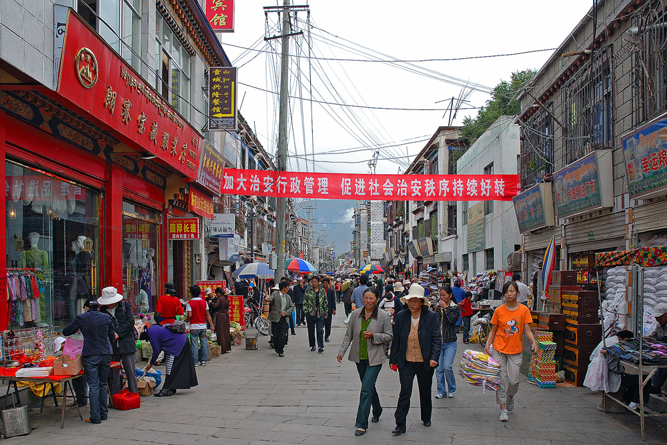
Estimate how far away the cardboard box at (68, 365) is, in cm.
688.7
